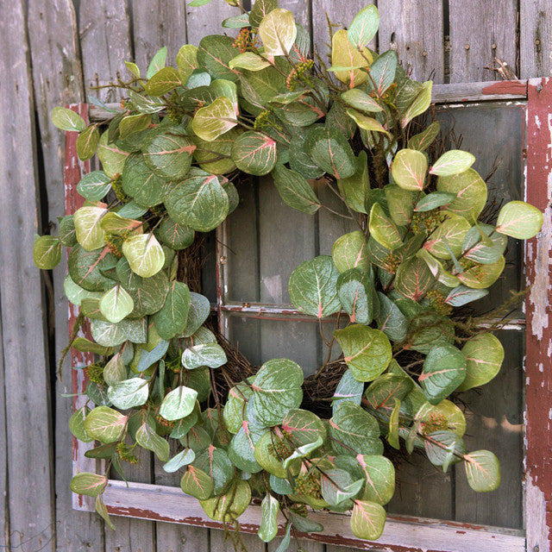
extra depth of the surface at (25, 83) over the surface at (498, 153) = 232 mm
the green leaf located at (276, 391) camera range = 921 mm
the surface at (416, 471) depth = 986 mm
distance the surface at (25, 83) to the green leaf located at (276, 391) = 607 mm
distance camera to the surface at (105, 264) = 995 mm
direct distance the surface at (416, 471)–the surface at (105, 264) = 463 mm
